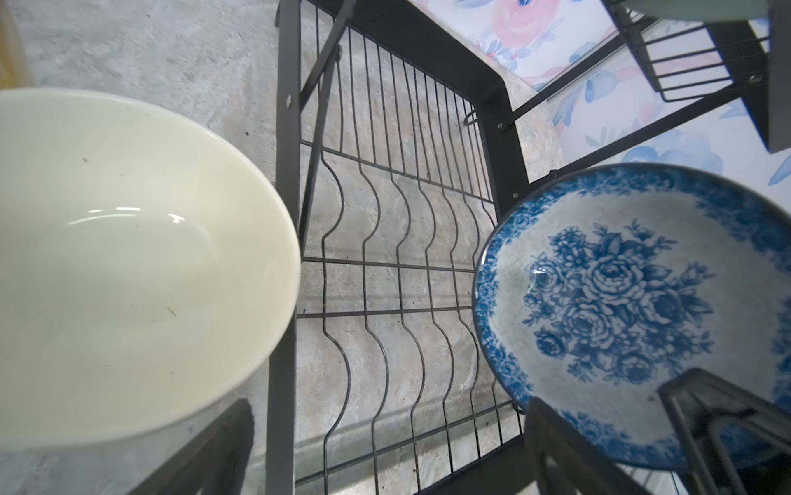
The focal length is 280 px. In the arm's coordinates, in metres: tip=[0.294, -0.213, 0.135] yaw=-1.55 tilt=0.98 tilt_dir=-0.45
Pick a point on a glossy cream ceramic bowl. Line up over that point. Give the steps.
Glossy cream ceramic bowl: at (128, 265)
Spot straight below the gripper: (285, 392)
Offset right in the image ~ -0.098 m
Offset up in the image ~ 0.066 m
Image right, in the arm's axes = (cos(yaw), sin(yaw)) = (cos(-1.55), sin(-1.55)) = (0.021, -1.000)
Image up, in the arm's axes = (-sin(yaw), cos(yaw)) = (1.000, 0.021)
Move = offset right * image right + offset up * image up = -0.098 * (0.021, -1.000) + 0.066 * (1.000, 0.021) = (0.064, 0.099) m
New position = tip + move = (0.294, -0.213) + (0.064, 0.099) = (0.358, -0.114) m
Length of the move = sqrt(0.064**2 + 0.099**2) = 0.118 m
Already lined up (within 0.02 m)? 0.118 >= 0.02, so no
